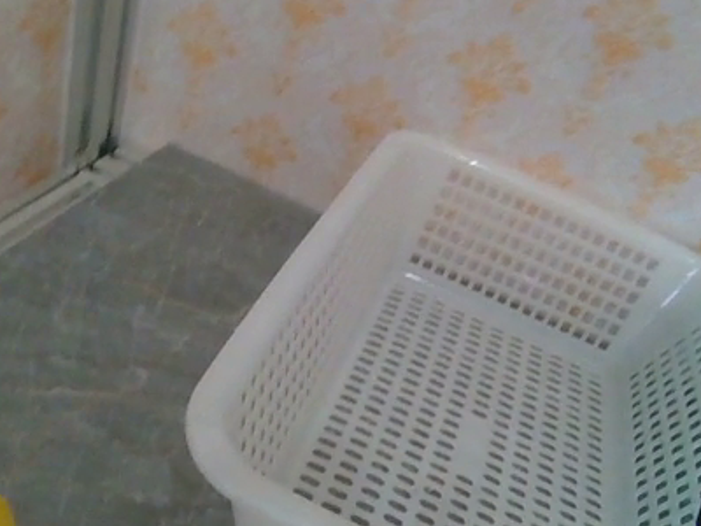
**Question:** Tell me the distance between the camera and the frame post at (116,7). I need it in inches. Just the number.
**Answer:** 20.7

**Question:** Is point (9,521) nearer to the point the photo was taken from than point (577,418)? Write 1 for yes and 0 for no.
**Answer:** 1

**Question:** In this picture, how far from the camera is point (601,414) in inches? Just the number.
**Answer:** 18.7

